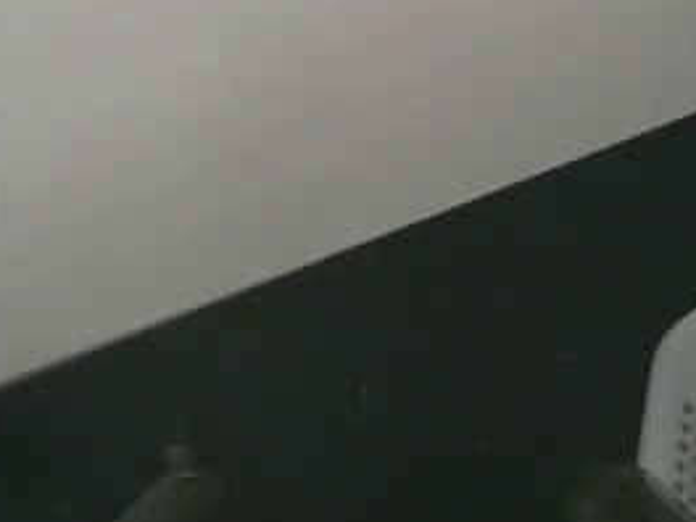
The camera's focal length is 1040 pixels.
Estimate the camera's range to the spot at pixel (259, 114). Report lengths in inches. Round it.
31 inches

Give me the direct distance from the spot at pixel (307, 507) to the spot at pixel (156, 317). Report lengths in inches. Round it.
12 inches

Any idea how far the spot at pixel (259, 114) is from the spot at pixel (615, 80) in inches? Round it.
11 inches

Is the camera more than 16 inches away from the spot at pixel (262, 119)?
yes

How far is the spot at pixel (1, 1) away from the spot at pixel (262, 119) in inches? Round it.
8 inches

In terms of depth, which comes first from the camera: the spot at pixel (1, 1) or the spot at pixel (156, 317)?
the spot at pixel (1, 1)

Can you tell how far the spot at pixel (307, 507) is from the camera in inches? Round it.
29 inches

